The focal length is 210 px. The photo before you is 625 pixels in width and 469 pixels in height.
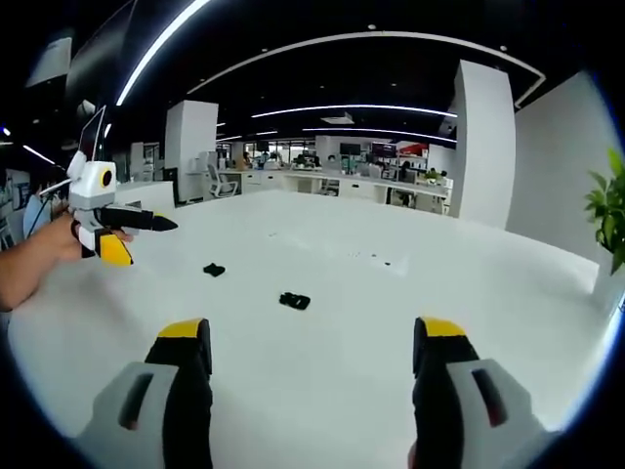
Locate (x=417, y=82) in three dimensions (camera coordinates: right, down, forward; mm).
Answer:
(1747, -2484, 2387)

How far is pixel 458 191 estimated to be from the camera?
75.24 inches

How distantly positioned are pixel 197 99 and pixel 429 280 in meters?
5.298

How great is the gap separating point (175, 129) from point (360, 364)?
5.282m

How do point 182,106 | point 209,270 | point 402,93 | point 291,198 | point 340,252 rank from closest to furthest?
1. point 209,270
2. point 340,252
3. point 291,198
4. point 402,93
5. point 182,106

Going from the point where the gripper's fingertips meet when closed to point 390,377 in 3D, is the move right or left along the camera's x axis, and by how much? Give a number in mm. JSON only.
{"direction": "right", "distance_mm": 50}

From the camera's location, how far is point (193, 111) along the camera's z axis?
138.92 inches

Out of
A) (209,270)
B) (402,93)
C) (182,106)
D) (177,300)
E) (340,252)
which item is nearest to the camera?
(177,300)

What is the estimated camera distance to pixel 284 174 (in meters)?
2.624

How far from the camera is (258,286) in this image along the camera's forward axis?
239 mm

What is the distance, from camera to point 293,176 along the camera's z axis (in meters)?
2.641

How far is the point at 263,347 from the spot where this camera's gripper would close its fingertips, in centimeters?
7.2

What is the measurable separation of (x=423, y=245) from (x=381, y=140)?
4960 millimetres

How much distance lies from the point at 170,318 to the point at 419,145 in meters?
5.701

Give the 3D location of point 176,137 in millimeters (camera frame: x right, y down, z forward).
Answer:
(-3060, -2169, 3562)

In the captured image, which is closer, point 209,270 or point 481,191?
point 209,270

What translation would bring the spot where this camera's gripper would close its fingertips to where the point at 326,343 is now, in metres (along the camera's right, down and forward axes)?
(0.002, 0.042, 0.035)

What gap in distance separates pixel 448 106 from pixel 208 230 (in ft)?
14.877

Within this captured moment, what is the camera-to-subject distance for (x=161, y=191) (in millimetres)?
1610

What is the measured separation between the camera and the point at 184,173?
3773 millimetres

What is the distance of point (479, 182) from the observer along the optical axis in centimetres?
159.7

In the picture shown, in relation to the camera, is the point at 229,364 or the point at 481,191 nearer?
the point at 229,364

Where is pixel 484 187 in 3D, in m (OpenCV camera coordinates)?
(1.844, -0.489, 1.577)

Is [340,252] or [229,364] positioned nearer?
[229,364]

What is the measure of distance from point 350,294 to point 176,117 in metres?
5.283

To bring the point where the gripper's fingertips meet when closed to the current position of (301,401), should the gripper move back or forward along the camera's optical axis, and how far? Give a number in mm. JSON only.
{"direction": "back", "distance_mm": 21}

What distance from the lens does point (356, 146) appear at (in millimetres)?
4541
